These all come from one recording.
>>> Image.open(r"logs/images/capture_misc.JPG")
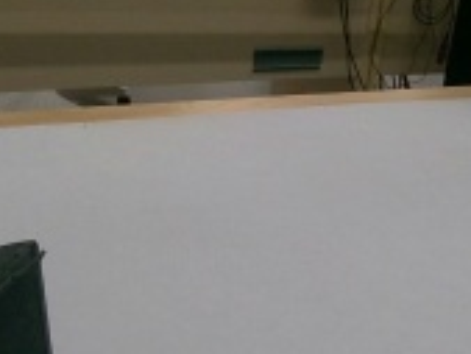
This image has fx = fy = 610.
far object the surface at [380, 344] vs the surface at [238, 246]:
the surface at [238, 246]
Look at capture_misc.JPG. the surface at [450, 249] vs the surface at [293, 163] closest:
the surface at [450, 249]
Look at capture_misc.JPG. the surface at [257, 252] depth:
30.6 centimeters
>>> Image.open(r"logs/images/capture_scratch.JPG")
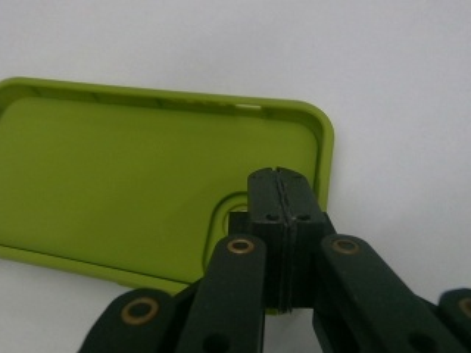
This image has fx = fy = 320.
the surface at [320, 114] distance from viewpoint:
11.9 centimeters
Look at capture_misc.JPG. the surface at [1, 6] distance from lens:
137.9 centimeters
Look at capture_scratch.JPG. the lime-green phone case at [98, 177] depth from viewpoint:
13.1 centimeters
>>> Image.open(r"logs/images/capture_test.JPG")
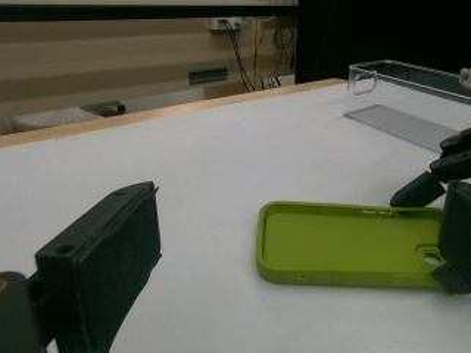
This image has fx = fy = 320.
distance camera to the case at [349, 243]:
22.7 centimeters
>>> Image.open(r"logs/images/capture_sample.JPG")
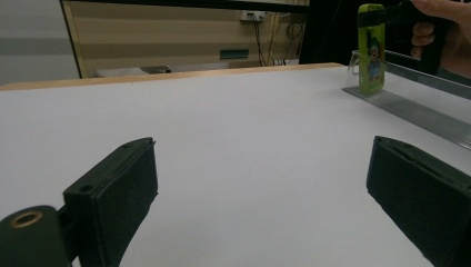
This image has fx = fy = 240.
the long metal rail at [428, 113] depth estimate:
34.6 centimeters
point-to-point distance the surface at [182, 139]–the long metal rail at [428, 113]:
35.0 centimeters
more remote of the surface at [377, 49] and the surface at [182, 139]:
the surface at [377, 49]
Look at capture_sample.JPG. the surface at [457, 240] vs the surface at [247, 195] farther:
the surface at [247, 195]
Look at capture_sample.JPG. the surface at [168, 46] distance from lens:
140.4 centimeters
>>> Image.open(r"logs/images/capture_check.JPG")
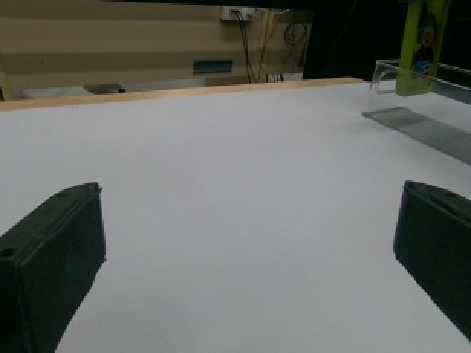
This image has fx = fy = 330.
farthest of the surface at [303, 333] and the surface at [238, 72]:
the surface at [238, 72]
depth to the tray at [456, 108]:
37.4 centimeters
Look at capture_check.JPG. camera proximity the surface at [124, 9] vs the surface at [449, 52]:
the surface at [449, 52]
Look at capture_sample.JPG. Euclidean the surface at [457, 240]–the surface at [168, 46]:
151.3 centimeters
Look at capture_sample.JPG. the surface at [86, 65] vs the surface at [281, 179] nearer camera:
the surface at [281, 179]
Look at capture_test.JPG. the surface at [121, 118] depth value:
50.3 centimeters
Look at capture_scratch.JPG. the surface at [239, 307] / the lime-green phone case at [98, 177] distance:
10.0 centimeters
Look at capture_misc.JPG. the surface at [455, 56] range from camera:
163.1 centimeters
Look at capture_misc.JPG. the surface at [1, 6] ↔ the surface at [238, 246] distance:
125.4 centimeters
